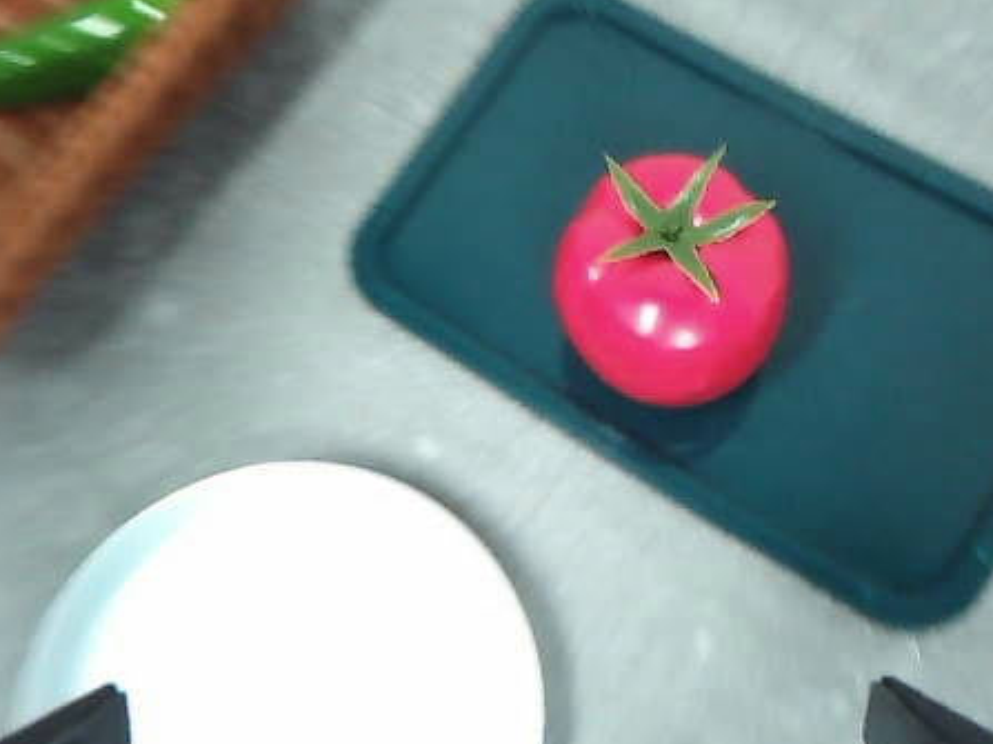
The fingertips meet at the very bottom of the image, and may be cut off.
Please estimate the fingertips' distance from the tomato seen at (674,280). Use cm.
21.8

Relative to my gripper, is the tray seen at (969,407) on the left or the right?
right

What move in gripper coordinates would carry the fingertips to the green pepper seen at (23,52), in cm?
18.7 left, 8.3 up and 32.5 forward

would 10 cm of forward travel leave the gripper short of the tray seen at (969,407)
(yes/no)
yes

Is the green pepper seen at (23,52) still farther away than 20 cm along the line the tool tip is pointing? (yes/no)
yes

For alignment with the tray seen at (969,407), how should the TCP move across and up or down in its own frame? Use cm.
16.9 right and 3.7 down

